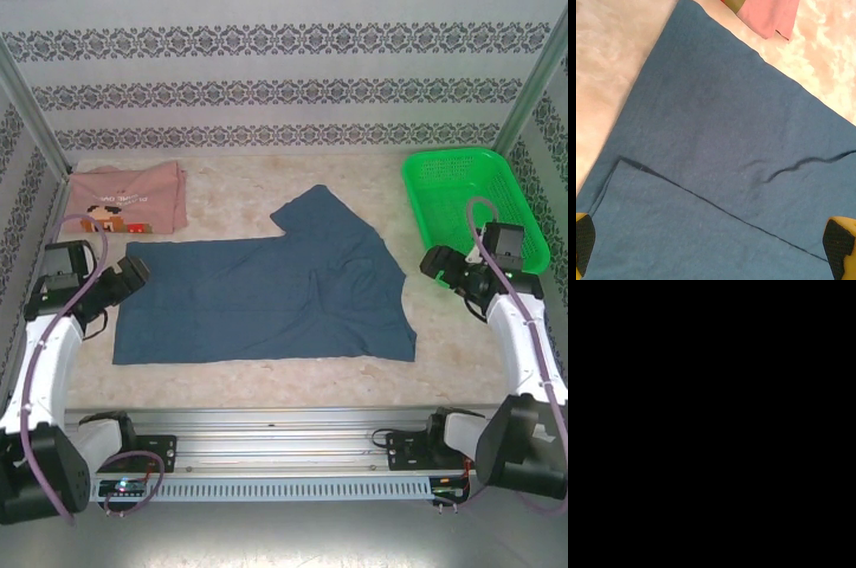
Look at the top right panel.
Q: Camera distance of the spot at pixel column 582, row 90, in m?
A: 0.199 metres
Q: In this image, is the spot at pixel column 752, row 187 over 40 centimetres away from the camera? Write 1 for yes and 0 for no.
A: 0
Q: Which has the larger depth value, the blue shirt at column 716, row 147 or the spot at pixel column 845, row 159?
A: The spot at pixel column 845, row 159
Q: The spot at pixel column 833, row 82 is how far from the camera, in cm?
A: 35.2 centimetres
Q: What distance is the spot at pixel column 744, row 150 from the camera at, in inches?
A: 10.6 inches
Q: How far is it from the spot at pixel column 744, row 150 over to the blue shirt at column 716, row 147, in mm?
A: 37 millimetres
